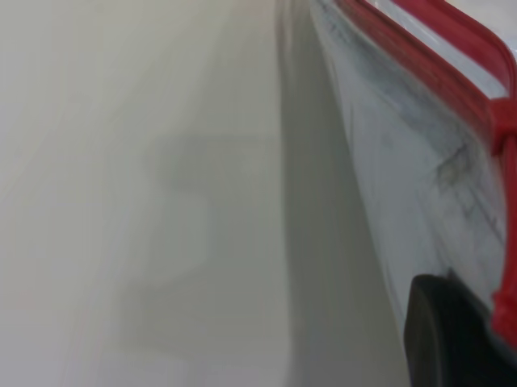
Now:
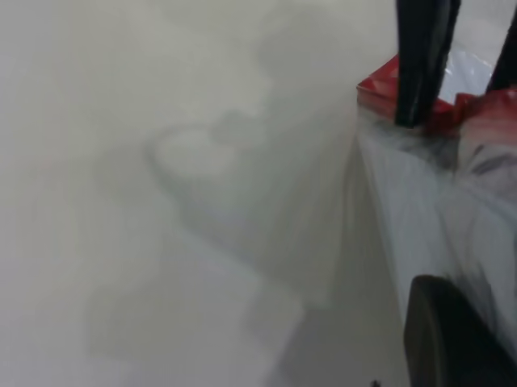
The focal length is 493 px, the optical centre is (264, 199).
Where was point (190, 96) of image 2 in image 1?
out of view
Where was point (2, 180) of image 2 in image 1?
[149, 40]
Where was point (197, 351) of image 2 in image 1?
[300, 191]
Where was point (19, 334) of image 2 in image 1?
[158, 154]
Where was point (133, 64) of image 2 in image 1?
out of view
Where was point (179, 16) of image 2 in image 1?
out of view
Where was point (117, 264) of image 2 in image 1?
[239, 117]
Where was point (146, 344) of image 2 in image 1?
[259, 179]
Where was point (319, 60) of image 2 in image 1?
out of view
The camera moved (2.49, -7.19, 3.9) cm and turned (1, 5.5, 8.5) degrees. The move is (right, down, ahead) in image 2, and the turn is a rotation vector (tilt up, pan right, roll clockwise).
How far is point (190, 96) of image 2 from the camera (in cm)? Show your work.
In image 1: out of view, so can't triangulate
Depth ≈ 31.4 cm
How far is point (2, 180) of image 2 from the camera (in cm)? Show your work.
In image 1: (149, 40)
Lens distortion: small
With the camera's turn undone = (149, 40) rotated by (-1, -5.5, -8.5) degrees = (76, 68)
Shift in y = 68 - 180 = -112 px
Pixels from centre = 68 - 199 = -131 px
Depth = (focal length · move down - pixels from centre · move ahead) / shift = (493 · (-7.19) - (-131) · 3.9) / (-112) = (-3544.67 - (-510.9)) / (-112) = -3033.77 / (-112) = 27.1 cm
